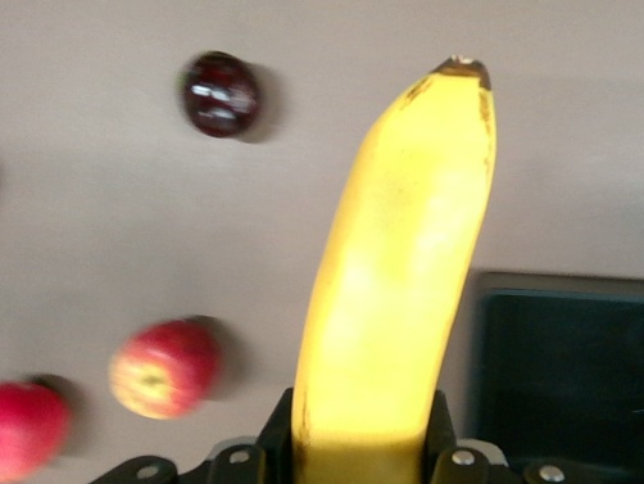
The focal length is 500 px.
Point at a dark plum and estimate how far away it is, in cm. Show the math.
Location: (220, 94)
Opposite edges: (221, 53), (221, 138)
Size in the image = 138 - 53 = 85 px
Real size ≈ 5.9 cm
Distance = focal length · real size / size in the image = 500 · 5.9 / 85 = 34.7 cm
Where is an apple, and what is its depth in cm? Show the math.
Location: (163, 367)
Opposite edges: (146, 329), (188, 412)
Size in the image = √((188 - 146)² + (412 - 329)²) = 93 px
Real size ≈ 7.1 cm
Distance = focal length · real size / size in the image = 500 · 7.1 / 93 = 38.2 cm
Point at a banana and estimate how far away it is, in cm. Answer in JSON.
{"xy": [397, 304], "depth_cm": 11.4}
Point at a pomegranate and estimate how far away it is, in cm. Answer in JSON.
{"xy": [18, 428], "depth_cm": 38.7}
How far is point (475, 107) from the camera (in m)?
0.113
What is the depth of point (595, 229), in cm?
39.5
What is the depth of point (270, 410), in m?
0.434
